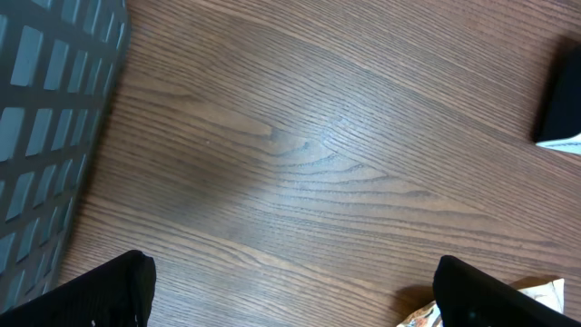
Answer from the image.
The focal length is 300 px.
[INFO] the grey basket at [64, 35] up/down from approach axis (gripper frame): Up by 6.6 cm
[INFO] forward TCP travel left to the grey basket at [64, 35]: 9.1 cm
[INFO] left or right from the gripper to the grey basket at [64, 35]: Left
